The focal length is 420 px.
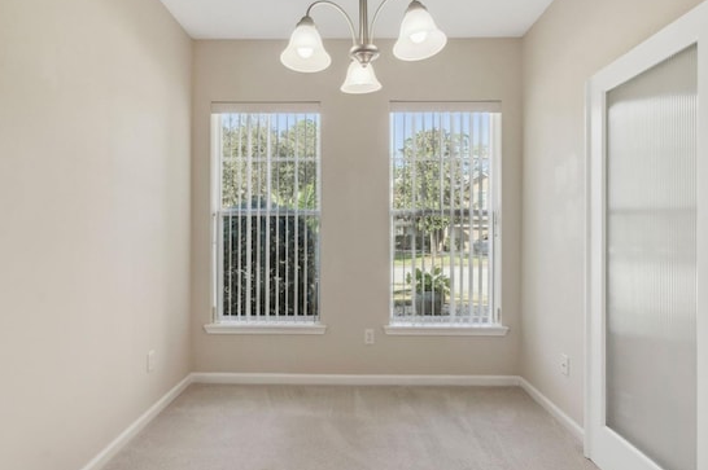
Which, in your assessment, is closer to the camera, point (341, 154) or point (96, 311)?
point (96, 311)

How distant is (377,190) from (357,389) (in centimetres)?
157

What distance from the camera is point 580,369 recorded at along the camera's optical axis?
2.54 m

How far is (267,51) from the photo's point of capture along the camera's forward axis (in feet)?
11.2

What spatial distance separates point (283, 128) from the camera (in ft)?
11.4

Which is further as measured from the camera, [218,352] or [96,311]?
[218,352]

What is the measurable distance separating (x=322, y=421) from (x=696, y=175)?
7.68 ft

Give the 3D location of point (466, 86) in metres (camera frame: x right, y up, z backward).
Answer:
(0.89, 1.19, -3.42)

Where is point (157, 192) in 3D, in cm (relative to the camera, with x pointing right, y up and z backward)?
(-132, 29, -281)

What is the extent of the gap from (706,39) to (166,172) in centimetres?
297

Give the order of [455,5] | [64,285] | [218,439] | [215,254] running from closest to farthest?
1. [64,285]
2. [218,439]
3. [455,5]
4. [215,254]

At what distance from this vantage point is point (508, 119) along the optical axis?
3423mm

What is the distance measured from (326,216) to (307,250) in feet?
1.05

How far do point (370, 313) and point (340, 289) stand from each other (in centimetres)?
31

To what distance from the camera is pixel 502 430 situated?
8.62 feet

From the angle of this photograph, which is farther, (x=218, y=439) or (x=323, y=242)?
(x=323, y=242)

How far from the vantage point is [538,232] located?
3.13m

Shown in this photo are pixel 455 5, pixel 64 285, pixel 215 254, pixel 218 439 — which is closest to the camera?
pixel 64 285

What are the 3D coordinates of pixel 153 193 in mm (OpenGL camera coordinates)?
(-1314, 272, -2756)

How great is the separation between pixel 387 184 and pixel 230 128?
1.37 m

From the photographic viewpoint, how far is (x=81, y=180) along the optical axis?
200 cm

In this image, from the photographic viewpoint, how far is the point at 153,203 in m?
2.76

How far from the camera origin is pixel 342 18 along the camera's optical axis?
310 cm
